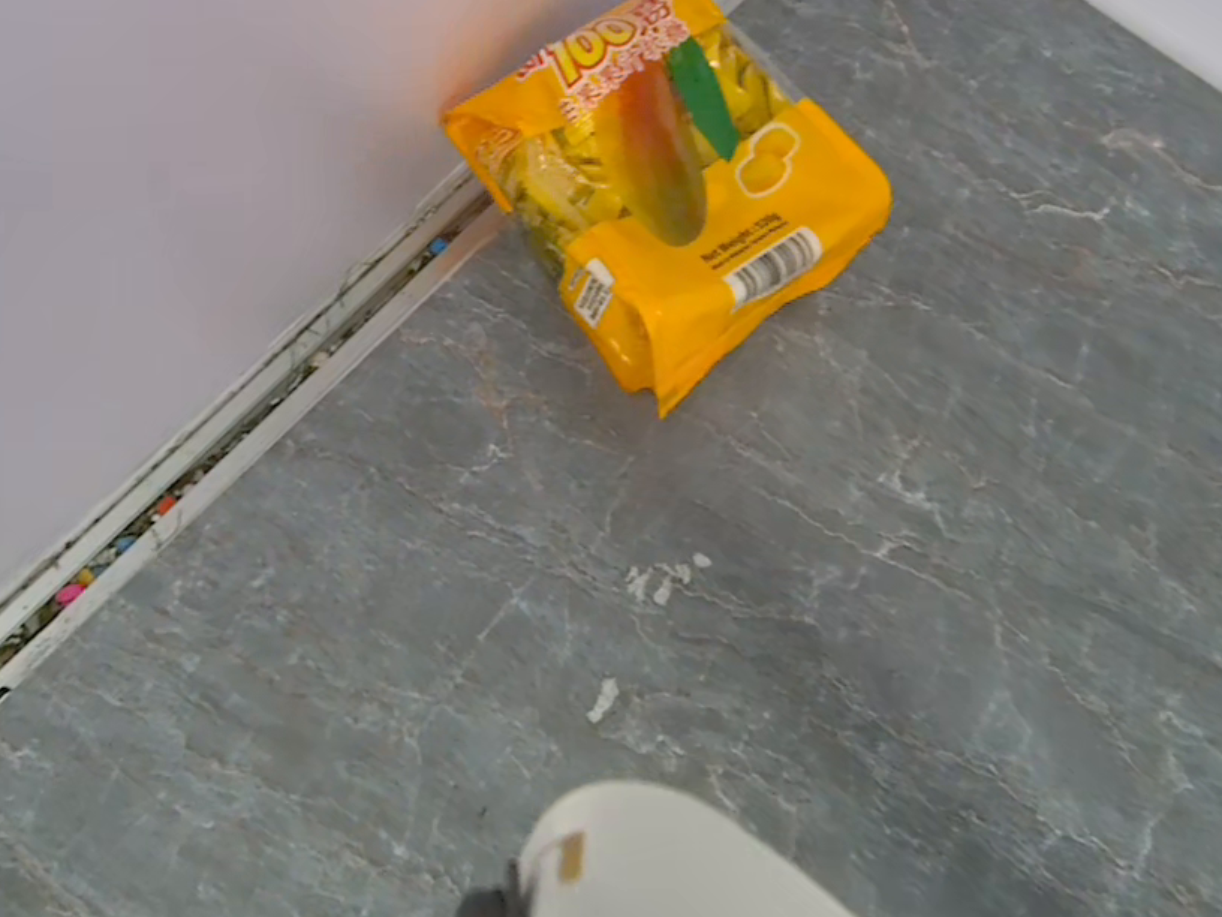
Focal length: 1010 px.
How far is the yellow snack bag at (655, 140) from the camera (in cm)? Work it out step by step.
True span ≈ 14.4 cm
Endpoints: (579, 30), (772, 310)
Span in the image = √((772 − 579)² + (310 − 30)²) = 340 px
Distance = focal length × true span ÷ span in the image = 1010 × 14.4 ÷ 340 = 42.8 cm
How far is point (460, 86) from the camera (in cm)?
48.1
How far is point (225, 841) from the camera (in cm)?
36.2
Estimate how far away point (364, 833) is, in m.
0.367
